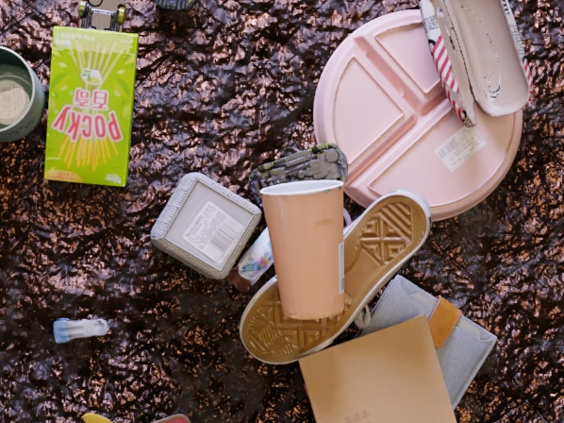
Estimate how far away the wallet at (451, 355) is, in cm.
91.9
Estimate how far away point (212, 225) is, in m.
0.82
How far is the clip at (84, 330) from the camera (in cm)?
90.7
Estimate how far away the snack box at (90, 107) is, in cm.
88.3
